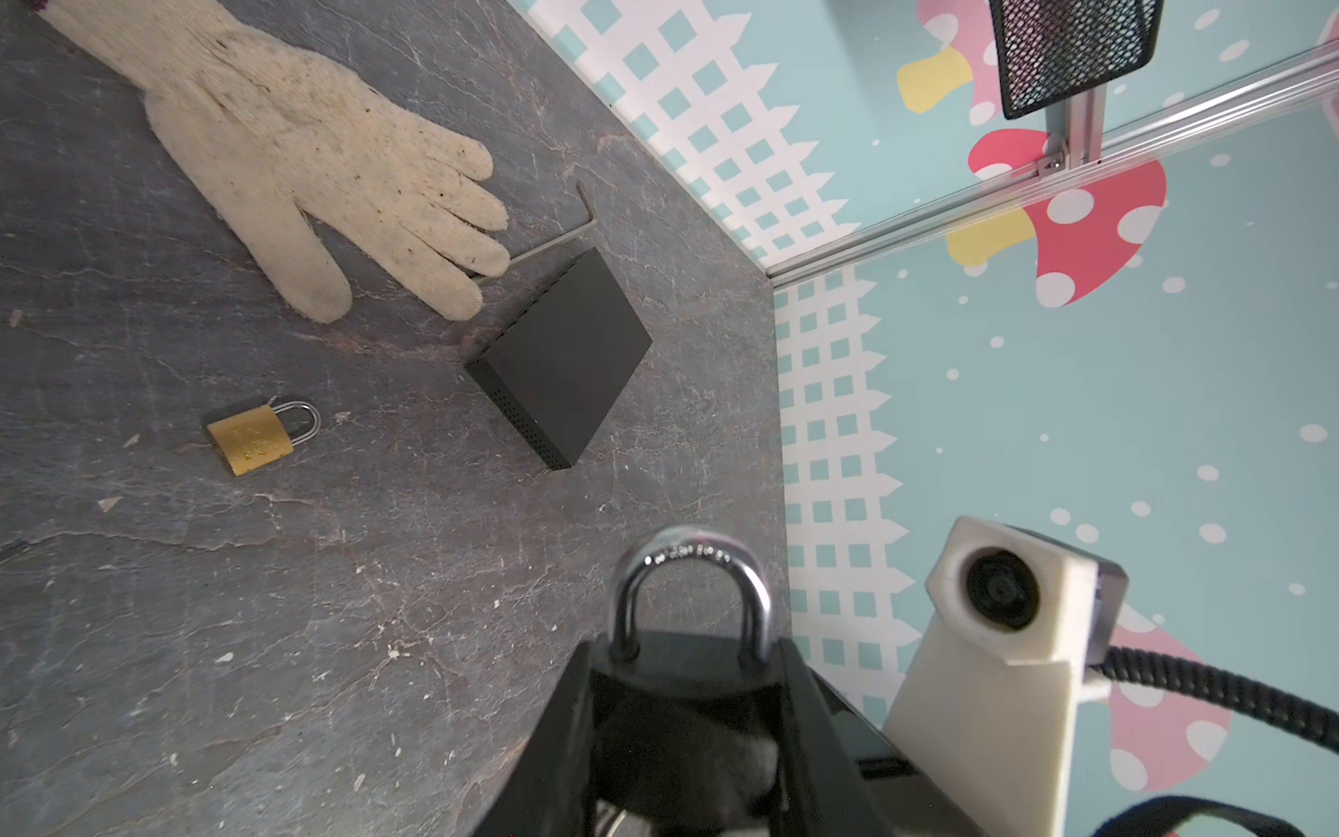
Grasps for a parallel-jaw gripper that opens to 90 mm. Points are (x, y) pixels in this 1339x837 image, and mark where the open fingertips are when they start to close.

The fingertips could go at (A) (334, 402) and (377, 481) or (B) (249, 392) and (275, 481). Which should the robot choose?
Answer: B

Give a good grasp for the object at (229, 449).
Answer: [[243, 386], [297, 474]]

